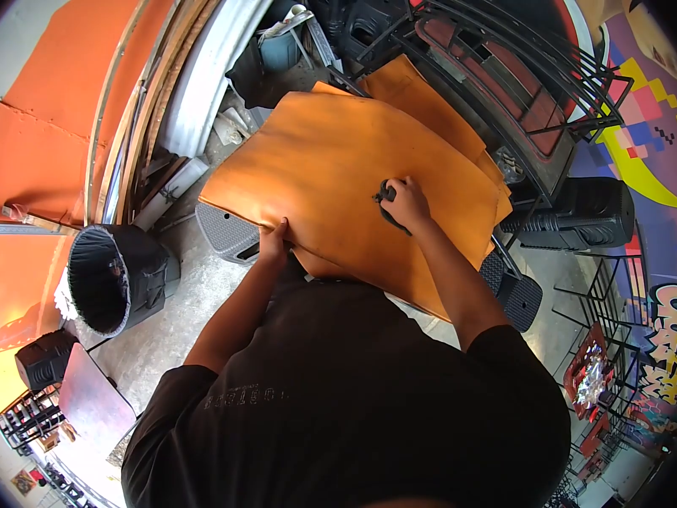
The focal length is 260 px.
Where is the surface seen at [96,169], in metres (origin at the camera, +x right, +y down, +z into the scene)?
(-1.519, -0.534, 1.036)

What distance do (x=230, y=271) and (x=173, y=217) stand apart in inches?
21.60

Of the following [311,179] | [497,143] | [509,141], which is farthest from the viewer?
[497,143]

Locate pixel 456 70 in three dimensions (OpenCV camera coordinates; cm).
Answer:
(91.2, -138.5, 147.2)

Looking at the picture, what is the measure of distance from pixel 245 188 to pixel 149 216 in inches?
46.38

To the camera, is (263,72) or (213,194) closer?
(213,194)

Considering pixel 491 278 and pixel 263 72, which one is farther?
pixel 263 72

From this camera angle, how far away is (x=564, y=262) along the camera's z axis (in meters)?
1.70

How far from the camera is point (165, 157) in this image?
1.40m

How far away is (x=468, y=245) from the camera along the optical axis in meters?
0.72

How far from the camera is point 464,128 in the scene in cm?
108.1

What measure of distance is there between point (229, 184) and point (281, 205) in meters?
0.17

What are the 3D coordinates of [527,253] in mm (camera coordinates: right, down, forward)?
(1478, -2, 1651)

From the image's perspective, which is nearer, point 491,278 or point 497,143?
point 491,278

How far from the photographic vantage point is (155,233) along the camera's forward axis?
1437 millimetres

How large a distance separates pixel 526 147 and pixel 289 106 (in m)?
1.17

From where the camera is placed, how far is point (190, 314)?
152.8 centimetres

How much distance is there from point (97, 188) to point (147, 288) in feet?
2.70

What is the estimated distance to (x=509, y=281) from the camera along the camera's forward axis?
1.09 metres

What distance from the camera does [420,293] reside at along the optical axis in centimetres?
69.1

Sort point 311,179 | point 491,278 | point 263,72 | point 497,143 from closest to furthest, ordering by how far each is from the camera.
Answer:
point 311,179 < point 491,278 < point 263,72 < point 497,143

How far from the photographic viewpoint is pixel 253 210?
0.65m

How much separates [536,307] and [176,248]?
2172 mm
